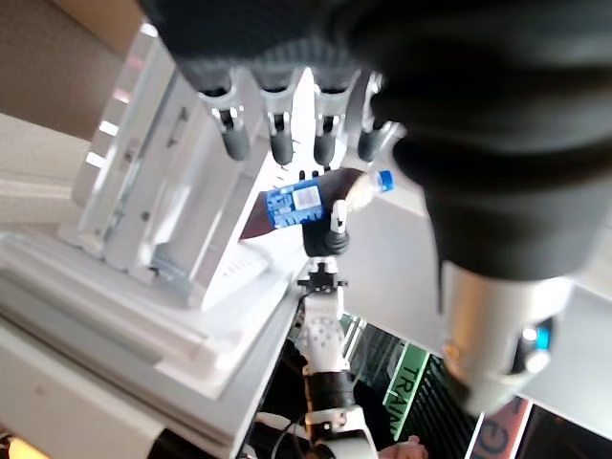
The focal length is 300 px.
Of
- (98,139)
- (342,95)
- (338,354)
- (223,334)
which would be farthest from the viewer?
(338,354)

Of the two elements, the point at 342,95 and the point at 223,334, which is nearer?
the point at 342,95

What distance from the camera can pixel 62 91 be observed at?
0.81m

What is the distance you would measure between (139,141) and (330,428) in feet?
1.20

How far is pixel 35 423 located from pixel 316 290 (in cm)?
29.9

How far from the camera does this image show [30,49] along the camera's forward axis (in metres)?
0.69

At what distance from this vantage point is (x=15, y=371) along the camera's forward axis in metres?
0.16

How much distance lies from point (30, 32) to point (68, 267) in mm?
836

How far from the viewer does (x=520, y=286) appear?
69 mm

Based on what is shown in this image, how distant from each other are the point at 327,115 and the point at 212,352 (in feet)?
0.51

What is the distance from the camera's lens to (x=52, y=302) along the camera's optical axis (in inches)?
7.58

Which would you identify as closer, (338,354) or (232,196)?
(232,196)

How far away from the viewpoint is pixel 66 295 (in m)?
0.19

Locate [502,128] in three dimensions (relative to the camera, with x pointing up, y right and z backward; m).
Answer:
(0.019, 0.031, -0.049)

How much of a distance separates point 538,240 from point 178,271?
226 millimetres

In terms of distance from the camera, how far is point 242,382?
0.635ft

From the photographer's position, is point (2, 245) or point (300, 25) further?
point (2, 245)

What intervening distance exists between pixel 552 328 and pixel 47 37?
1087 millimetres

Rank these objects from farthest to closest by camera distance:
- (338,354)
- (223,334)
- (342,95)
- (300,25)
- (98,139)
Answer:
(338,354) > (98,139) > (223,334) > (342,95) > (300,25)

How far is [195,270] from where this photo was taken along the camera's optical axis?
0.22 metres

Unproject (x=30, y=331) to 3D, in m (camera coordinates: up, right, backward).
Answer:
(-0.049, -0.162, -0.171)

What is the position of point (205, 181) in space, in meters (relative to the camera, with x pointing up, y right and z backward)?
(0.050, -0.082, -0.228)

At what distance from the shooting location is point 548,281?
0.221 ft
